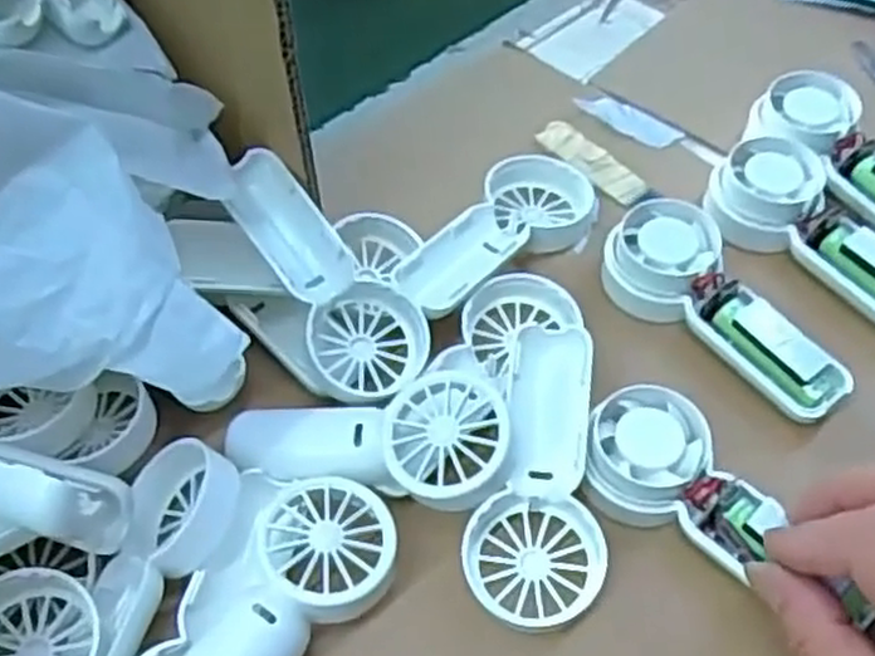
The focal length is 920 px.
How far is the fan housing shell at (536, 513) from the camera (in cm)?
33.1
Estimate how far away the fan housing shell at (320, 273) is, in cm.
36.0
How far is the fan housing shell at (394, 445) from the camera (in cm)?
33.8
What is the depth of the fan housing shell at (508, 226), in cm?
39.5
